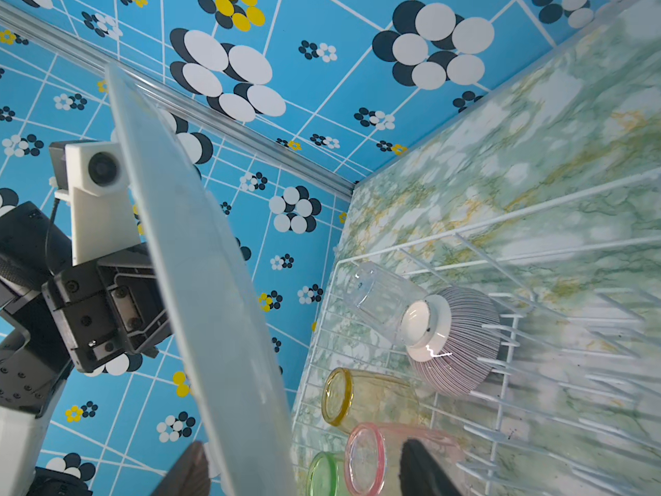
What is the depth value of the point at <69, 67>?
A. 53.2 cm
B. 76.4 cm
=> B. 76.4 cm
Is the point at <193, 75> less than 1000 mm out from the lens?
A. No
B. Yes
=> B. Yes
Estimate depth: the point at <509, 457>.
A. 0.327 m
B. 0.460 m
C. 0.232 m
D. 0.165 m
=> A. 0.327 m
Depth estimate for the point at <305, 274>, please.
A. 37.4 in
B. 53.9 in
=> A. 37.4 in
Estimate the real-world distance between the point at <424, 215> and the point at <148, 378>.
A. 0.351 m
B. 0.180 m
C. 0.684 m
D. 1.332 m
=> C. 0.684 m
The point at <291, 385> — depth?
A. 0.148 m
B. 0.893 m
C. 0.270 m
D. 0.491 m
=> B. 0.893 m
